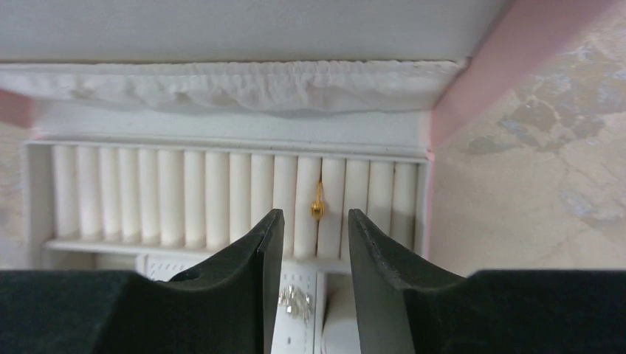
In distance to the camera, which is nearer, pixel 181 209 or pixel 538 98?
pixel 181 209

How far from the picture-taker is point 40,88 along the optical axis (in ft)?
0.46

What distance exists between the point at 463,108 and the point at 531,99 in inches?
5.78

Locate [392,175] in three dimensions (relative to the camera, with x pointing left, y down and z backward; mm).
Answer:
(-40, -4, -175)

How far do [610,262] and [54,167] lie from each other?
37.9 cm

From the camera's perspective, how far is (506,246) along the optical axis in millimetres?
237

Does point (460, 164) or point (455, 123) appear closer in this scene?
point (455, 123)

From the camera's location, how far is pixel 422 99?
0.14 metres

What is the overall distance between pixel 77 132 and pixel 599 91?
33.5 centimetres

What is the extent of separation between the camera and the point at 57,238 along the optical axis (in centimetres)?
19.5

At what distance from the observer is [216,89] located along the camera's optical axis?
128mm

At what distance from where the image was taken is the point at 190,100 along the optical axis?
141 mm

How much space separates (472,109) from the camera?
0.367 ft

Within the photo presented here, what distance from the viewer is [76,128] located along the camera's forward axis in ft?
0.58

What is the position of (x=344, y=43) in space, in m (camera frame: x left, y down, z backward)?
(-0.008, -0.044, -0.101)

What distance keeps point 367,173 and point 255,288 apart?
10.9cm

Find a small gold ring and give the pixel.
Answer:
(318,206)

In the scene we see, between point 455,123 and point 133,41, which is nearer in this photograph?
point 133,41
